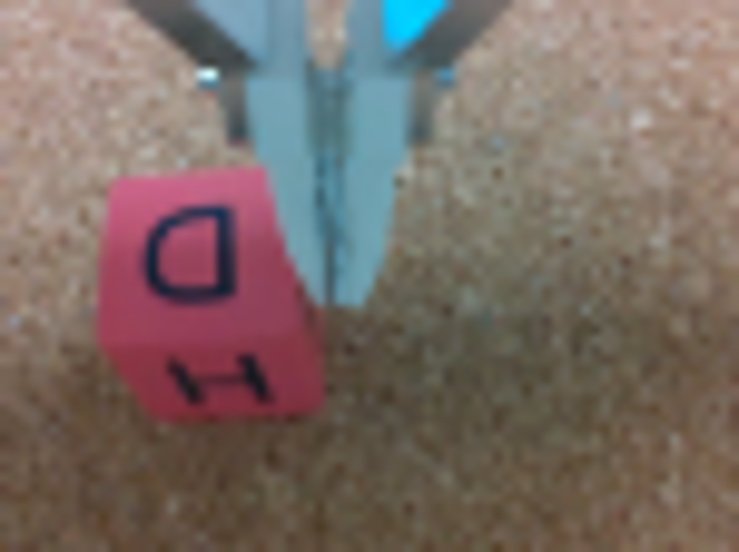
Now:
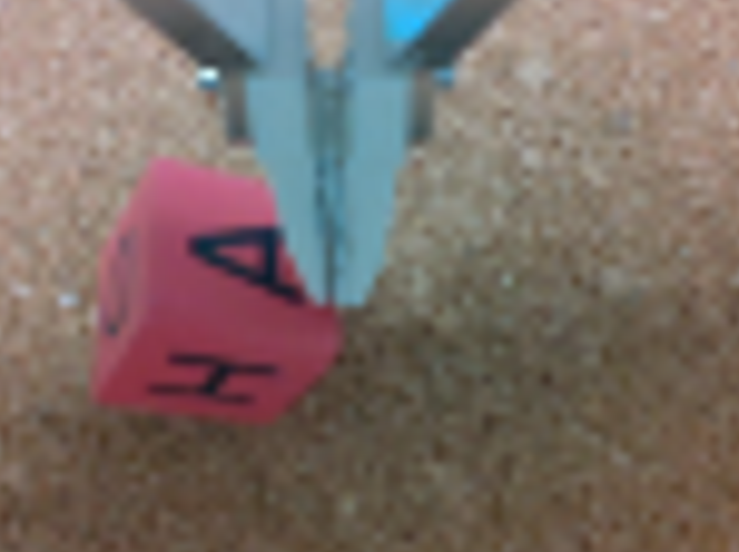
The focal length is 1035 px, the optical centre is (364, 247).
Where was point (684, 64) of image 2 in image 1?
[568, 90]
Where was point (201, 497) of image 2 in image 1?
[30, 484]
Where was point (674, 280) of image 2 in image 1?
[526, 305]
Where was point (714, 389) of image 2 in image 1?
[548, 416]
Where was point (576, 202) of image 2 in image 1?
[443, 218]
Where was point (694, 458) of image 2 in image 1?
[518, 483]
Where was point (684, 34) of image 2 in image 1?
[573, 60]
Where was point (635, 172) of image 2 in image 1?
[505, 194]
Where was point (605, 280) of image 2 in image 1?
[460, 299]
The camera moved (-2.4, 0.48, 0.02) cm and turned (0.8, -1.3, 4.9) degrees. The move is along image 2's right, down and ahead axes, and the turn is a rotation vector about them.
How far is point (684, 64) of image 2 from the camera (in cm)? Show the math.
Same point in image 1: (568, 90)
Lens distortion: small
Without the rotation = (568, 90) rotated by (-0.8, 1.3, -4.9) degrees = (578, 86)
Disparity in x = 578 - 684 = -106 px
Pixels from centre = 578 - 364 = 214 px
Depth = (focal length × move right - pixels from centre × move ahead) / disparity = (1035 × (-2.4) - 214 × 0.02) / (-106) = (-2484 - 4.28) / (-106) = -2488.28 / (-106) = 23.5 cm
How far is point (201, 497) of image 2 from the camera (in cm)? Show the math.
Same point in image 1: (30, 484)
Lens distortion: small
Without the rotation = (30, 484) rotated by (-0.8, 1.3, -4.9) degrees = (77, 524)
Disparity in x = 77 - 201 = -124 px
Pixels from centre = 77 - 364 = -287 px
Depth = (focal length × move right - pixels from centre × move ahead) / disparity = (1035 × (-2.4) - (-287) × 0.02) / (-124) = (-2484 - (-5.74)) / (-124) = -2478.26 / (-124) = 20.0 cm
